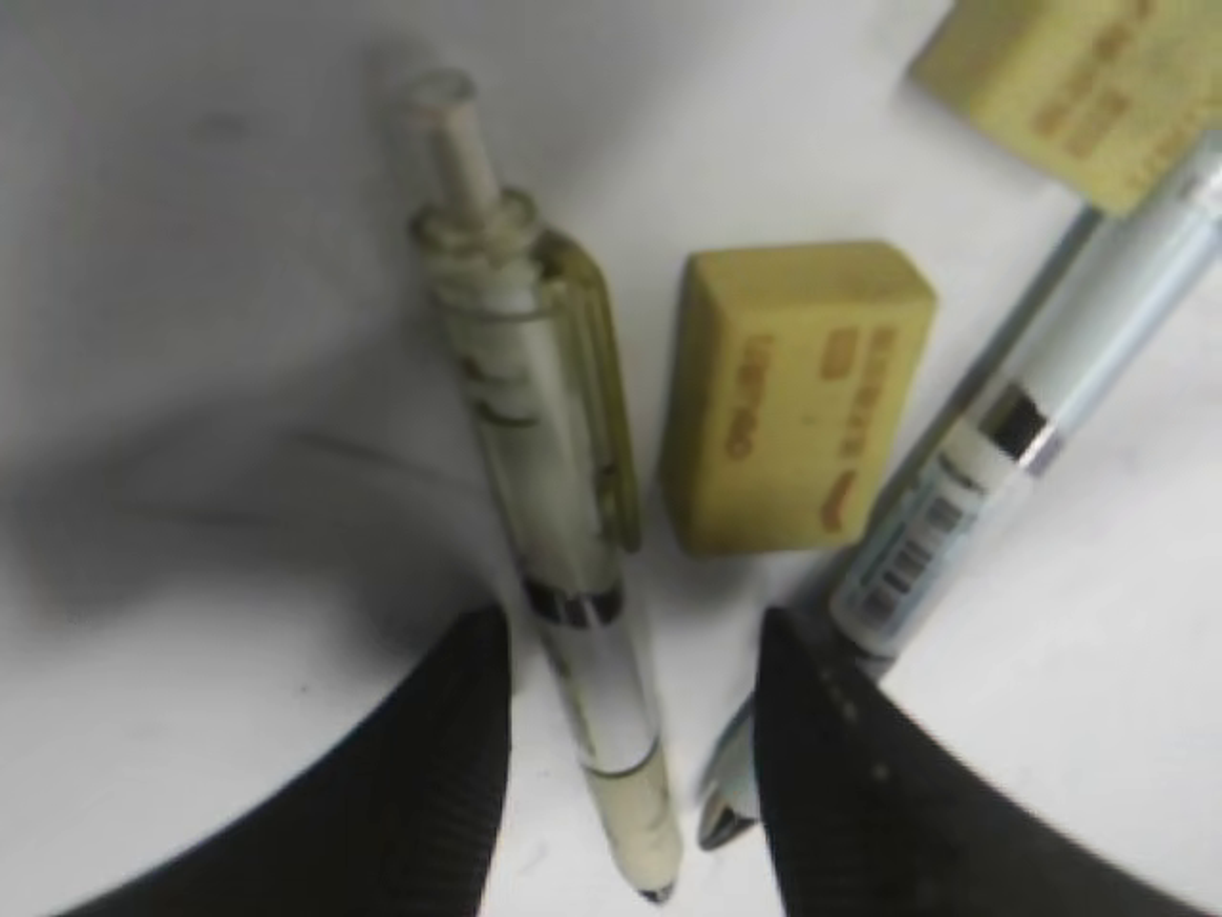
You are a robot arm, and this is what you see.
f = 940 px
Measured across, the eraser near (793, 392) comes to 0.023 metres.
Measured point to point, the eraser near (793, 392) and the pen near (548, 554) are 0.031 metres apart.
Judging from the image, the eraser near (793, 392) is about 0.033 metres long.
